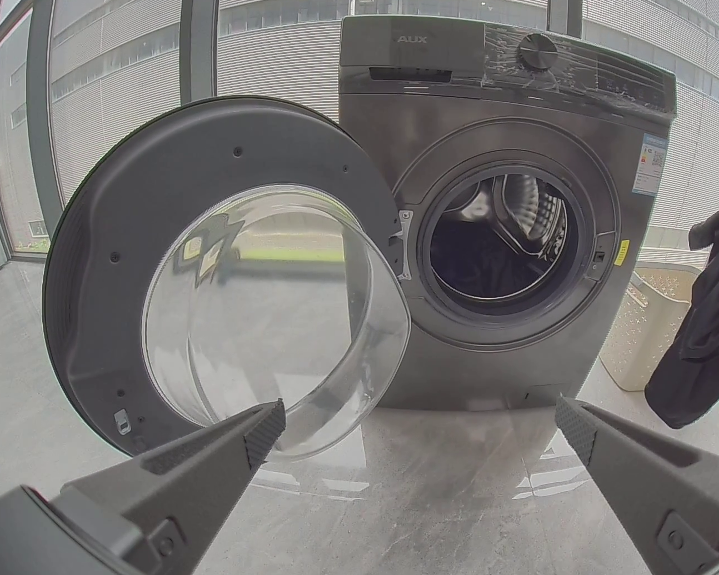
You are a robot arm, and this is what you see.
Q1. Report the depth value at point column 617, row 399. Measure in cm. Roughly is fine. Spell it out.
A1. sixty-two centimetres

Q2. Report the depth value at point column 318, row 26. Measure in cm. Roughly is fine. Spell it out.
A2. ninety centimetres

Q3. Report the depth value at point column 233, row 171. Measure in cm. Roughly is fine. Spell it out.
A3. twenty-three centimetres

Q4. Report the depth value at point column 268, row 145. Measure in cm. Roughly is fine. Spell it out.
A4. twenty-four centimetres

